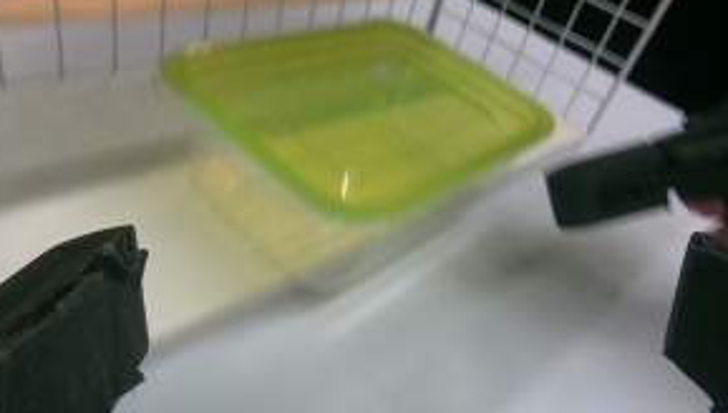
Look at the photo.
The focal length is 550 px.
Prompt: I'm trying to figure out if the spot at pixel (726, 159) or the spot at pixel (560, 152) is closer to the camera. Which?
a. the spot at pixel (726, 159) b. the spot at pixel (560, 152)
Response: a.

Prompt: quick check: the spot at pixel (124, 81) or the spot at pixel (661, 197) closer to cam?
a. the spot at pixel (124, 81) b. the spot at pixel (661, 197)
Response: b.

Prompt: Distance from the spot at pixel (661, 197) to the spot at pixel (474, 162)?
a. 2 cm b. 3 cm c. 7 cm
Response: c.

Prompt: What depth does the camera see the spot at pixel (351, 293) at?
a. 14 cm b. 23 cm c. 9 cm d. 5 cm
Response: b.

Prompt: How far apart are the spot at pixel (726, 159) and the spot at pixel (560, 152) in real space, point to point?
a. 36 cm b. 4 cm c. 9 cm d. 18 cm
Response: d.

